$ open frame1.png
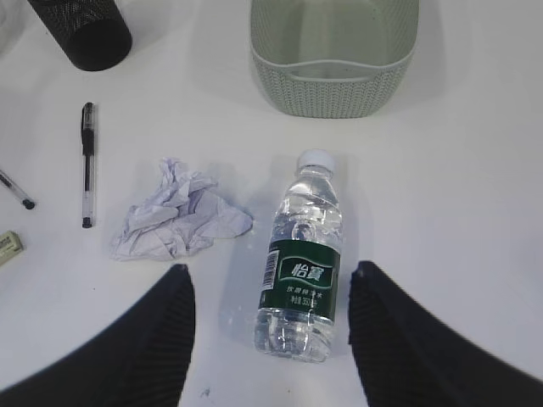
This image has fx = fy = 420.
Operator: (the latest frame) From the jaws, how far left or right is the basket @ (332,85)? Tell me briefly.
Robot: About 6.2 centimeters to the right.
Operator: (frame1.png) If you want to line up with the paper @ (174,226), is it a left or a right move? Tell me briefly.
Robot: Left, I think.
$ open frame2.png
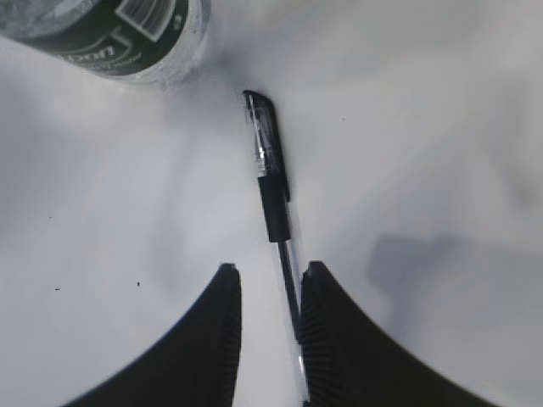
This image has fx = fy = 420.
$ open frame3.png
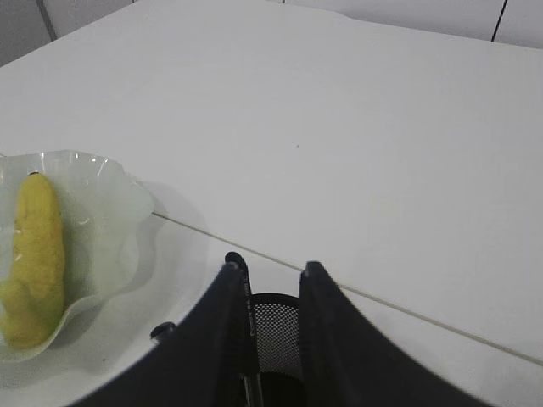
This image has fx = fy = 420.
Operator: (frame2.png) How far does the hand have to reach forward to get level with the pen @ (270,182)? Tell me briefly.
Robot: Approx. 6.9 centimeters.
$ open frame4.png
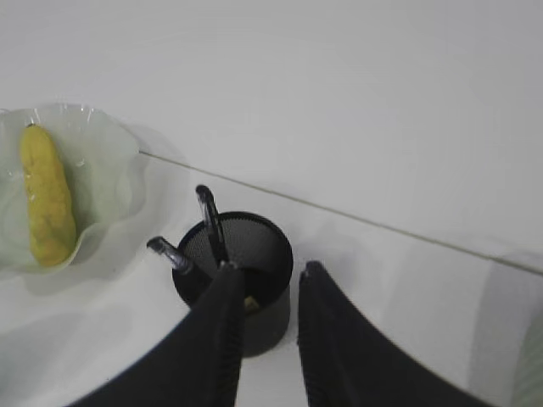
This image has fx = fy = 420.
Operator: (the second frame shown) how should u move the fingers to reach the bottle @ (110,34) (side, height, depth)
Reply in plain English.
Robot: 4.9 centimeters to the left, 6.3 centimeters up and 4.1 centimeters forward to reach the bottle @ (110,34).
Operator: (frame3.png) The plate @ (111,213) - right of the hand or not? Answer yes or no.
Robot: No
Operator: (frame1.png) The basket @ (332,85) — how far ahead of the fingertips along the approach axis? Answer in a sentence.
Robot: It's 27.7 centimeters.
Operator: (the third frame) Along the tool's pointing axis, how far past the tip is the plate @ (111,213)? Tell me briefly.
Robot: Roughly 25.1 centimeters ahead of the tips.
